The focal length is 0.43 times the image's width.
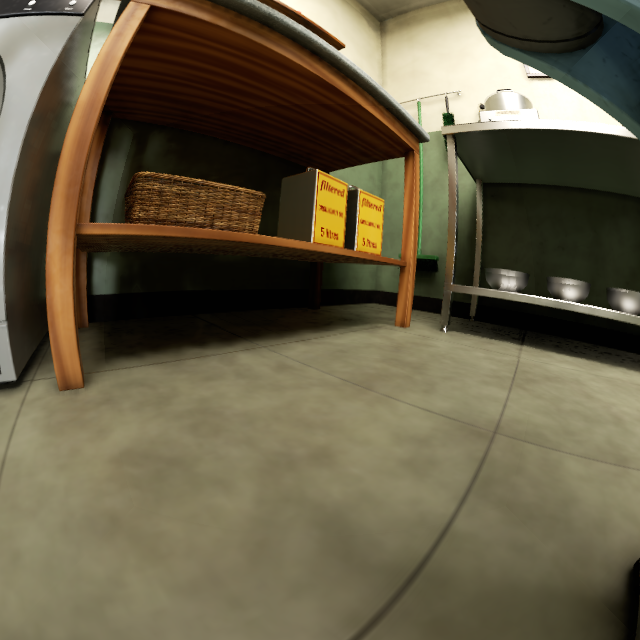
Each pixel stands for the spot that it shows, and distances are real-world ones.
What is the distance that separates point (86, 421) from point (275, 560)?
297 mm

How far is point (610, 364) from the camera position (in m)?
0.61

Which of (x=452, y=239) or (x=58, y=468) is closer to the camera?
(x=58, y=468)

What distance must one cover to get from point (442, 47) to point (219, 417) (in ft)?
8.89

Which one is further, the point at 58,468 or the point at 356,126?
the point at 356,126

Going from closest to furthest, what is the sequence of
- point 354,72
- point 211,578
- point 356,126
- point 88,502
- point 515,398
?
point 211,578
point 88,502
point 515,398
point 354,72
point 356,126

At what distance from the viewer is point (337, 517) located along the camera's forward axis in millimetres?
189

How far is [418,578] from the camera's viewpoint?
12.3 centimetres

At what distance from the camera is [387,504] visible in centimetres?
20.4

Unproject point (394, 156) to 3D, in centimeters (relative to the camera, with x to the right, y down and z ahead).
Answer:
(33.5, -73.4, 105.4)

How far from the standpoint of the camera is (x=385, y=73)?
1653 mm

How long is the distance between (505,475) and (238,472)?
28.8cm

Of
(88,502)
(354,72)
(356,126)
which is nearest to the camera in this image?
(88,502)

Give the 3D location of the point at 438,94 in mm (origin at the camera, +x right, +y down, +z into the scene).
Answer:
(849, -1615, 1372)

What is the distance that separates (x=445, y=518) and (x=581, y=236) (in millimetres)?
1676

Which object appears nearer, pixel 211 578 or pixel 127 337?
pixel 211 578

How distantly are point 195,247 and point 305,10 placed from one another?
1.96 metres

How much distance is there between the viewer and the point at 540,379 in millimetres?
512

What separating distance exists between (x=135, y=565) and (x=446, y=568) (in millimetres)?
222

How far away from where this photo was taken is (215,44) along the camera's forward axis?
0.39m

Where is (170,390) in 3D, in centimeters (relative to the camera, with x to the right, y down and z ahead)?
(-24.1, 11.3, 38.8)

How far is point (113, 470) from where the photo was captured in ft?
0.62

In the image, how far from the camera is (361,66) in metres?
1.49
